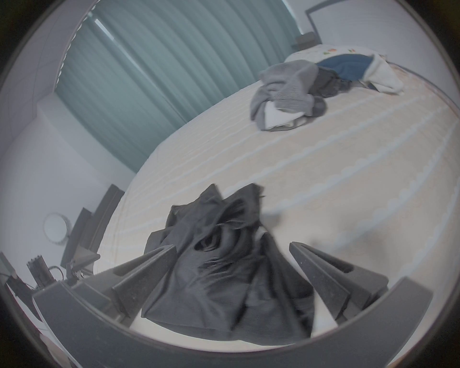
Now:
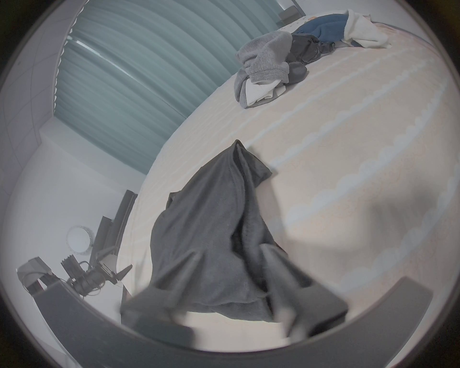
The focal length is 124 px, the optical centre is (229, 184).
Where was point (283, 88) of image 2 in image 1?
[303, 120]
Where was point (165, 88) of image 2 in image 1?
[171, 88]
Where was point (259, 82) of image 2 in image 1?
[283, 109]
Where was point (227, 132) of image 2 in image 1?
[242, 151]
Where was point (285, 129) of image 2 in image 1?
[308, 165]
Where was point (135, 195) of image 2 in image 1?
[120, 191]
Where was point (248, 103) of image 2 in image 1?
[266, 127]
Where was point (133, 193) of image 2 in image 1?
[118, 189]
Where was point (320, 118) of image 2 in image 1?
[341, 161]
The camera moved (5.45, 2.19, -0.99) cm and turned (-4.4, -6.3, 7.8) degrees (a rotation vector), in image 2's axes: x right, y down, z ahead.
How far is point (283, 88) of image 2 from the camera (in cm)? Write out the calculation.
In image 1: (303, 120)
Lens distortion: too large to triangulate
Depth by eye ≈ 21.6 cm
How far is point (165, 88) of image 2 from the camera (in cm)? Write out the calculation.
In image 1: (171, 88)
Lens distortion: too large to triangulate
Depth by eye ≈ 111.7 cm
